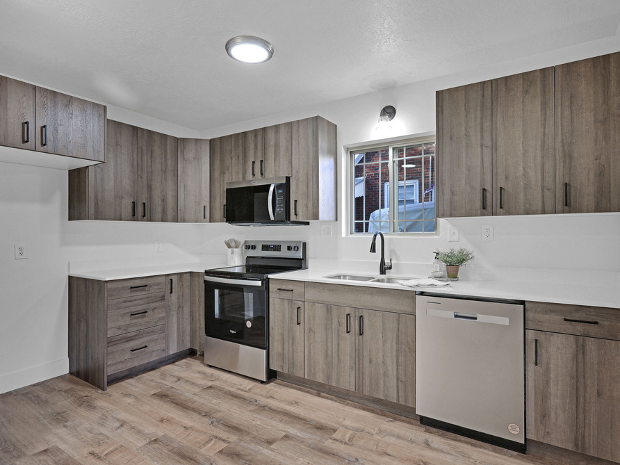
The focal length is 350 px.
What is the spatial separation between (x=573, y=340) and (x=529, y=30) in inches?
72.7

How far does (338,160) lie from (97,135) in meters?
2.01

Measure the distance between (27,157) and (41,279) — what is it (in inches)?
41.7

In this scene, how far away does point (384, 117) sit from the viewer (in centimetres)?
300

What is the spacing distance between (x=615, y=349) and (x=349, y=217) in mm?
2107

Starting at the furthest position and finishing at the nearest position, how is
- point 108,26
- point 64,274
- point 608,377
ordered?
point 64,274 → point 108,26 → point 608,377

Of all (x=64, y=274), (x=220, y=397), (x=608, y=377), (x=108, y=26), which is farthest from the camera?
(x=64, y=274)

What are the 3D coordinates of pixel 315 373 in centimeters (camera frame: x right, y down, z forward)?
(4, 109, 271)

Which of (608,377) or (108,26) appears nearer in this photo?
(608,377)

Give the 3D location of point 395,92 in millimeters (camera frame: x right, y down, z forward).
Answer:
(738, -1198, 3031)

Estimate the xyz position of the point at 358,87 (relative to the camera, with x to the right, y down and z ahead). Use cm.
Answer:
(41, -124, 301)

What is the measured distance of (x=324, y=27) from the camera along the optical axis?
83.7 inches

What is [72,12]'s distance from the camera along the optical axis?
1958mm

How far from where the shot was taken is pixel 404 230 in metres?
3.10

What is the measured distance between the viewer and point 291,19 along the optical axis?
205 centimetres

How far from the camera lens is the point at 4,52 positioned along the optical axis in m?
2.40

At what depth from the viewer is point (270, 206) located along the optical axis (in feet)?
10.7

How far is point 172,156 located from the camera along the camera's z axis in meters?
3.73

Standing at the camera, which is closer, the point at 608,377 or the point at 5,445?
the point at 608,377

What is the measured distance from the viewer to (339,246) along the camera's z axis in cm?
331

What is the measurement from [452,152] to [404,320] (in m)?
1.20

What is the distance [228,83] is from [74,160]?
1.37m

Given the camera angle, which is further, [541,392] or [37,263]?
[37,263]
